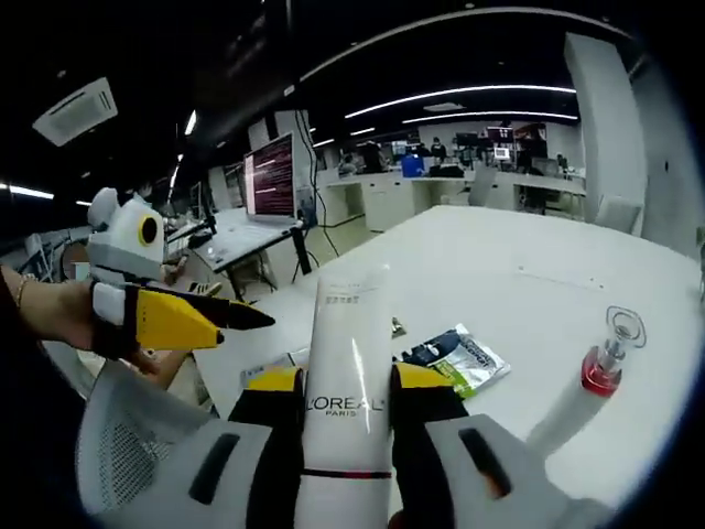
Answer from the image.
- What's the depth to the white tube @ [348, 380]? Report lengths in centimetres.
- 9.8 cm
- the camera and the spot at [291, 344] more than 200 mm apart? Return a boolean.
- True
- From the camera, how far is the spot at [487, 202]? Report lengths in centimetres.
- 187.8 cm
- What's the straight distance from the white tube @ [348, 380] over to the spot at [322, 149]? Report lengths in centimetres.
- 586.1 cm
